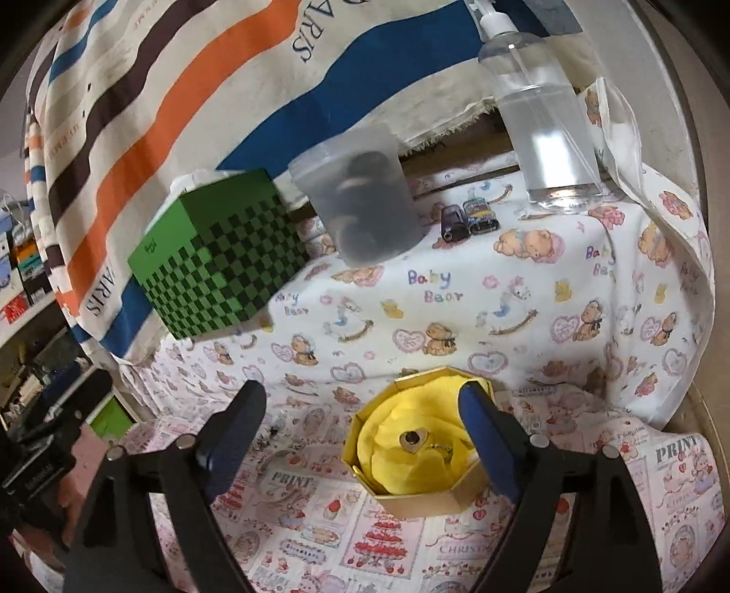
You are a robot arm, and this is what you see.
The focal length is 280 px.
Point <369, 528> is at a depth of 16 cm.
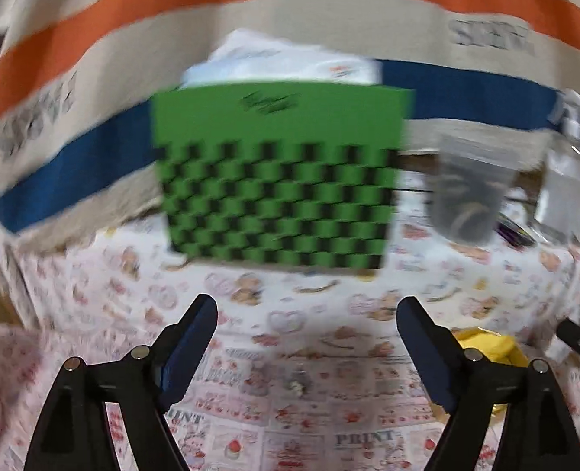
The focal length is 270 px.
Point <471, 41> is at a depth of 19 cm.
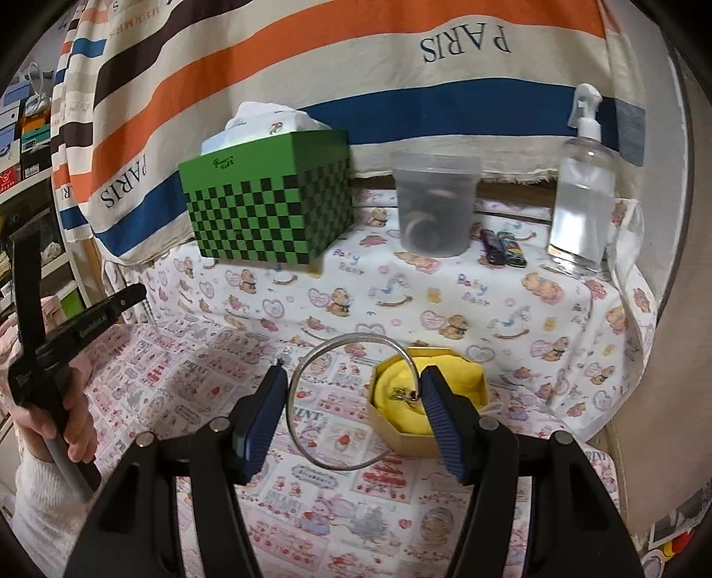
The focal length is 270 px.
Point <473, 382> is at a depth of 25 cm.
